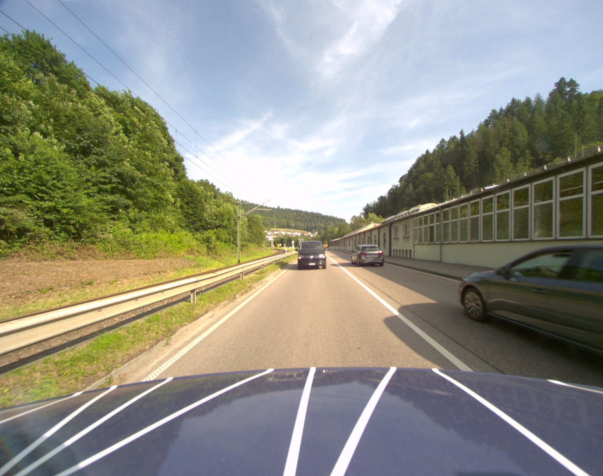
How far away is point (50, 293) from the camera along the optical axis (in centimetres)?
1047

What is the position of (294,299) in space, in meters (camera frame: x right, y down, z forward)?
(-0.21, 1.97, 7.52)

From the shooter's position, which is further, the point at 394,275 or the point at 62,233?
the point at 62,233

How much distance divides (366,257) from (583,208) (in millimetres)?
8908

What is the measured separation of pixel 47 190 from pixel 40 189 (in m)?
0.51

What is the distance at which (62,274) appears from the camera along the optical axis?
39.4 ft

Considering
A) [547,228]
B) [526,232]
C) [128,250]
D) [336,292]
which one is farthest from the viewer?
[128,250]

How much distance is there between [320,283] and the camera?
34.5 ft

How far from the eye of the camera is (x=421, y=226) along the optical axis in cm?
1976

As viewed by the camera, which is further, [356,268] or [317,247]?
[317,247]

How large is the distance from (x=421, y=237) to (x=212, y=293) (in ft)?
58.3

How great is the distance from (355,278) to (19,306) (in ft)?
42.4

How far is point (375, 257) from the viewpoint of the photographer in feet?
46.5

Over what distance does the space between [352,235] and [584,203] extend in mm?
50739

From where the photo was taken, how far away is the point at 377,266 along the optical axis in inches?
641

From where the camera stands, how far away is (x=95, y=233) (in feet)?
55.3

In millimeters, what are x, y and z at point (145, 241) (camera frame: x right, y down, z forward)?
(-14534, 397, 23117)

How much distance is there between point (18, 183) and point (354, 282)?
17117mm

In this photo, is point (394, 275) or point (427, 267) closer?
point (394, 275)

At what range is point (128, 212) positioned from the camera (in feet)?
76.2

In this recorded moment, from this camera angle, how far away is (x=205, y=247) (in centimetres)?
3396

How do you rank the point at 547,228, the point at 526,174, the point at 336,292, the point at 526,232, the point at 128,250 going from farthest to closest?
the point at 128,250 > the point at 526,232 > the point at 526,174 > the point at 547,228 > the point at 336,292

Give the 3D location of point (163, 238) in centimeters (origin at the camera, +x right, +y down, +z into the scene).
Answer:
(-1519, 7, 2730)
